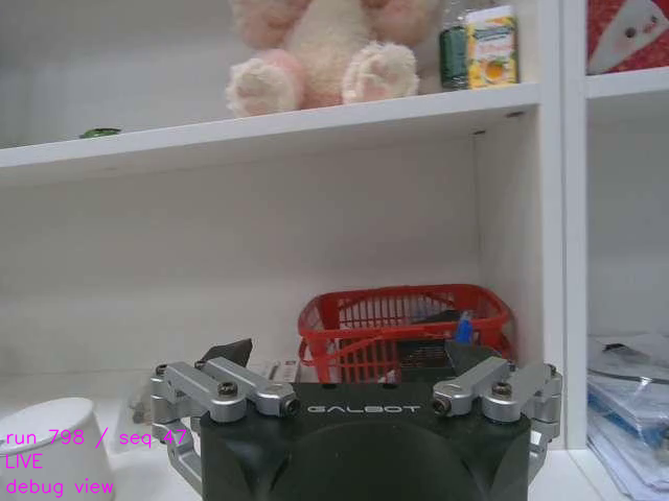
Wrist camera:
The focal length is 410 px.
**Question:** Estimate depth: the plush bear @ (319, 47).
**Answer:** It's roughly 17.5 in from the lens.

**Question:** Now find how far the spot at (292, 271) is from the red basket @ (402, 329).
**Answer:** ~9.7 in

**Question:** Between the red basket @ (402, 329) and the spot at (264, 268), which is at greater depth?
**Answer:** the spot at (264, 268)

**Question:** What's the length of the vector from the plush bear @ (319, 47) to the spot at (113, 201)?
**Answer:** Around 16.4 in.

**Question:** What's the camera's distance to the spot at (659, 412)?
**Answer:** Its depth is about 14.7 in.

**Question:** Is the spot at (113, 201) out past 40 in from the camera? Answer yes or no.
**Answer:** No

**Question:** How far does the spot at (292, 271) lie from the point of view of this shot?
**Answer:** Maybe 25.1 in.

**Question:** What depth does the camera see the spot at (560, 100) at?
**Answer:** That's 13.5 in.

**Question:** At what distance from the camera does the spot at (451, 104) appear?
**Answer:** 13.9 in, roughly.

